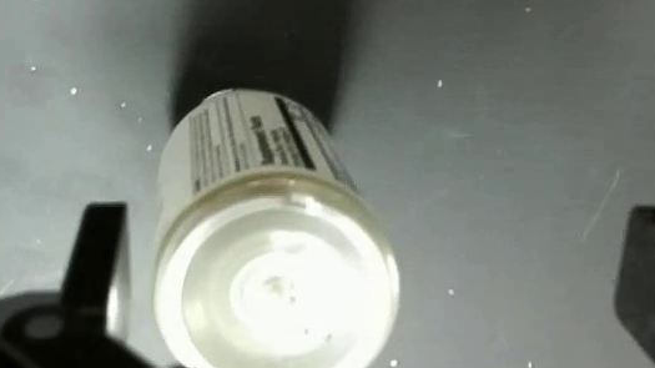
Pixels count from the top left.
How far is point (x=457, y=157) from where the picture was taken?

0.294 metres

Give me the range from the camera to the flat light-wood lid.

not in frame

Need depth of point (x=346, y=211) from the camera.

0.179 metres

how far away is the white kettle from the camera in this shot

not visible

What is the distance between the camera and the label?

0.205 metres

